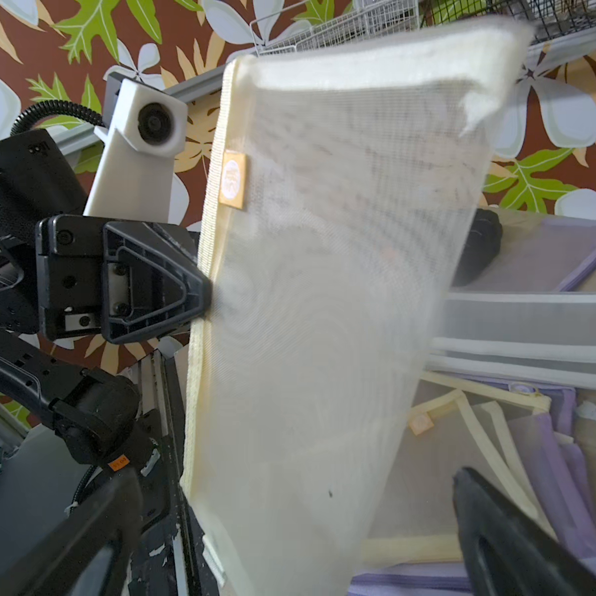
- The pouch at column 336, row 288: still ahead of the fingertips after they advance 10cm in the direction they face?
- Nope
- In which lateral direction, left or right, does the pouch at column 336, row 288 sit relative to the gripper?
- Right
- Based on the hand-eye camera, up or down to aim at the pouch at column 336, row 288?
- Up
